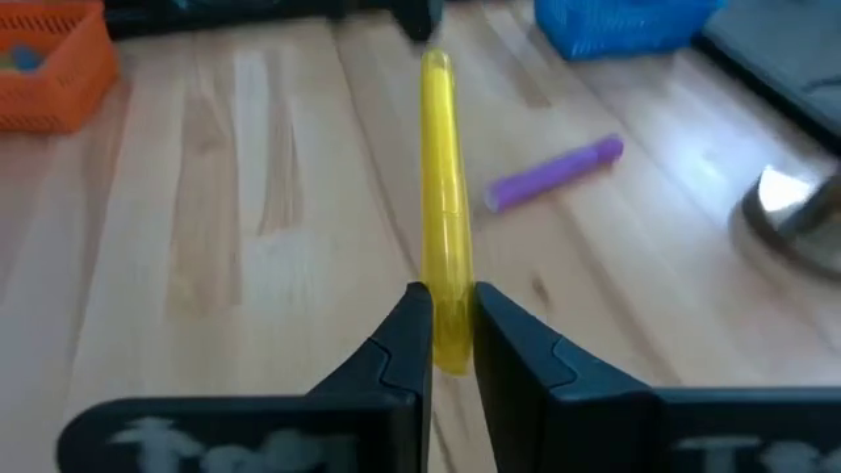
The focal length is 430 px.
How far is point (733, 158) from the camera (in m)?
0.335
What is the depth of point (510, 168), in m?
0.322
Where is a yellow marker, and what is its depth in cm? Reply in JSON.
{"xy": [444, 197], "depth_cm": 11.5}
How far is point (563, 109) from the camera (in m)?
0.368
